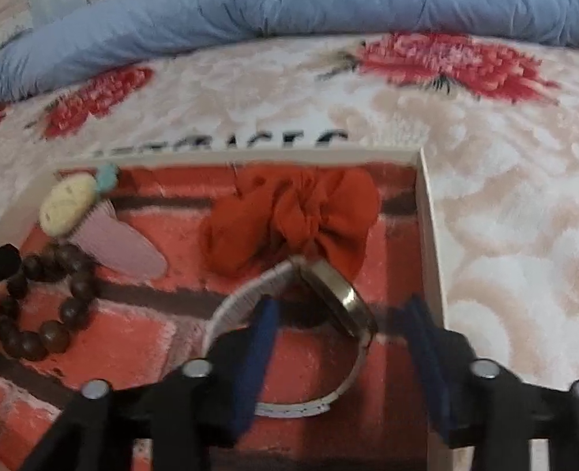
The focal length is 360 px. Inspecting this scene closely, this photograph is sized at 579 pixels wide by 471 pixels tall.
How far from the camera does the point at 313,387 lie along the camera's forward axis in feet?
0.477

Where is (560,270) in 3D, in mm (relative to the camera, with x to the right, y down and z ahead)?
(139, 21, 146)

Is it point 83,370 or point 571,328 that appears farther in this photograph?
point 83,370

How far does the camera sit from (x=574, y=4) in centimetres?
33.4

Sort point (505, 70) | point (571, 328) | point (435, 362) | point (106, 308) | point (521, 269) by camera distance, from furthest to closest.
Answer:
point (505, 70) → point (106, 308) → point (521, 269) → point (571, 328) → point (435, 362)

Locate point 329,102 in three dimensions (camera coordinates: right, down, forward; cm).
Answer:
(3.6, -12.5, 31.6)

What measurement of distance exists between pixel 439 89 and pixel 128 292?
319 mm

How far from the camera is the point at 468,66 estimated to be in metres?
0.351

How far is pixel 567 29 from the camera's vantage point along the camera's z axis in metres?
0.365

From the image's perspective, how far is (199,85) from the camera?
0.425 metres

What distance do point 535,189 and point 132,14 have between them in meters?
0.730

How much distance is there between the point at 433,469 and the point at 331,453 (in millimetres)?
41

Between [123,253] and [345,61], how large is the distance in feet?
1.170

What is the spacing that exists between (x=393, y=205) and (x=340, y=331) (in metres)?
0.091

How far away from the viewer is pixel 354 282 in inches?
7.08

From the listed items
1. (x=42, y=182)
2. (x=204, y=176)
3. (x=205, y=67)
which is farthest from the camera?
(x=205, y=67)

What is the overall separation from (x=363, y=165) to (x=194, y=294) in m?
0.127

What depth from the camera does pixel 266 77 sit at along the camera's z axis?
403 mm

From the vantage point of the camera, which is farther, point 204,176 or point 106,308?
point 204,176

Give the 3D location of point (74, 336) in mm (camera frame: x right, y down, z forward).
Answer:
(-131, 62, 180)

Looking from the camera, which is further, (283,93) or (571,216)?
(283,93)

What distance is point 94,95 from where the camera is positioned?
0.511 m

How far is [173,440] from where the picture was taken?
0.059 meters
